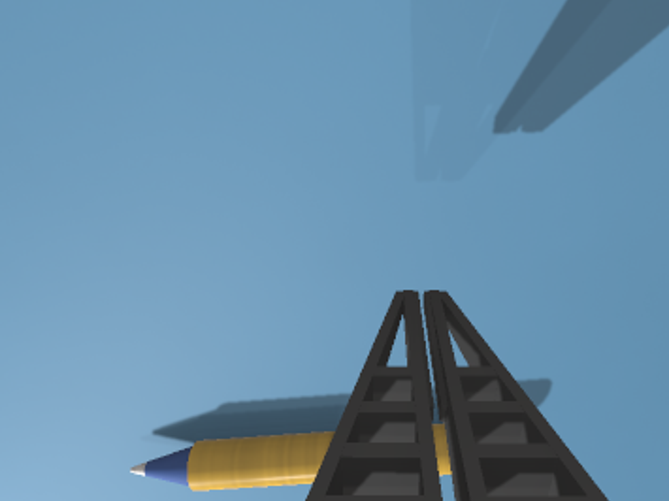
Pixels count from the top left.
**Question:** What depth would a depth sensor at the camera report for the marker at (257, 460) (cm)? A rough figure will do. Digits only.
**Answer:** 16

**Question:** How far away from the viewer does the spot at pixel (426, 142) sit (cm)? A rough figure will do. Digits only.
**Answer:** 11

**Question:** I'd like the distance from the camera to the spot at pixel (632, 439). Report lengths in cm. A rough figure will do. Digits only.
**Answer:** 16

**Question:** camera-to-spot at pixel (78, 292) minus camera-to-spot at pixel (634, 59) (cm)? A rough figure will do. Digits only.
**Answer:** 4

**Question:** Give me the range from the camera to the spot at pixel (490, 221). Report lengths in cm. A rough figure will do. Digits only.
**Answer:** 12

**Question:** Okay, how far behind the spot at pixel (634, 81) does the spot at pixel (108, 330) sit (cm)? A rough figure will do. Digits only.
**Answer:** 5

